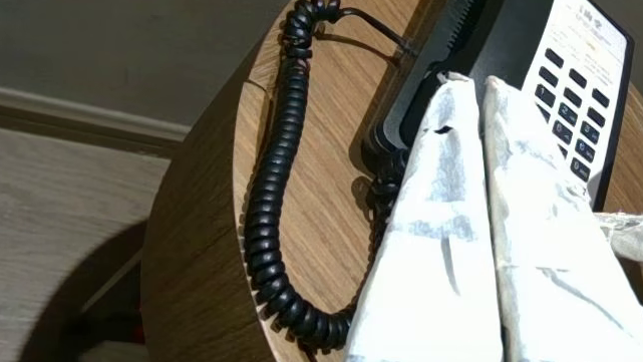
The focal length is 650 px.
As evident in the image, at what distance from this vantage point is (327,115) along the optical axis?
361mm

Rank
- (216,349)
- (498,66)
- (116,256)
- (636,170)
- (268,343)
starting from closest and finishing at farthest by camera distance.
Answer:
(268,343) < (216,349) < (498,66) < (636,170) < (116,256)

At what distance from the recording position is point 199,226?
13.31 inches

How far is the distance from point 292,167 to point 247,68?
0.194 feet

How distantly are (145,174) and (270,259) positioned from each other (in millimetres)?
678

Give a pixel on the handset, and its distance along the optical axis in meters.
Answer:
(476,14), 0.383 meters

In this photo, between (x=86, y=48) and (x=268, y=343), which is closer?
(x=268, y=343)

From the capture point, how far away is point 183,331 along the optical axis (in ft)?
1.18

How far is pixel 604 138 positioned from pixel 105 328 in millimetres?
656

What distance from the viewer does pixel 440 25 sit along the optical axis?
370 mm

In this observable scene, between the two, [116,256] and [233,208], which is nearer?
[233,208]

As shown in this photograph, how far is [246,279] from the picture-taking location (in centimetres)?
29.5

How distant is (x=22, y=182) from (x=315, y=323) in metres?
0.68

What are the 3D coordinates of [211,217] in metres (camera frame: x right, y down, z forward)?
(-0.051, 0.016, 0.327)

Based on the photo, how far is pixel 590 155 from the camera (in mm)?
391

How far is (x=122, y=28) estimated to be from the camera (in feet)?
2.35

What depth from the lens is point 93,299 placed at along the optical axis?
2.752ft

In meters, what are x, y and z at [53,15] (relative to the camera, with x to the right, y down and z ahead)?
(-0.269, -0.171, 0.698)
